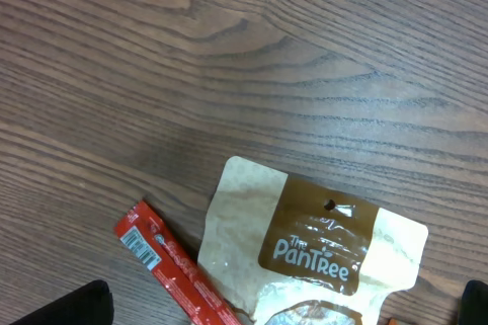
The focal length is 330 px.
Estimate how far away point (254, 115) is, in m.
0.228
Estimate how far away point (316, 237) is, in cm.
22.2
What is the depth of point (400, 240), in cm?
23.5
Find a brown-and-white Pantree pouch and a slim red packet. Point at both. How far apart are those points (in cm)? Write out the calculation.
Brown-and-white Pantree pouch: pixel (307, 254), depth ≈ 22.0 cm
Slim red packet: pixel (143, 233), depth ≈ 23.2 cm
Offset in the image plane ≈ 11.6 cm
Depth offset = 23.2 − 22.0 = 1.2 cm
Total distance = √(offset in the image plane² + depth offset²) = √(11.6² + 1.2²) = 11.7 cm
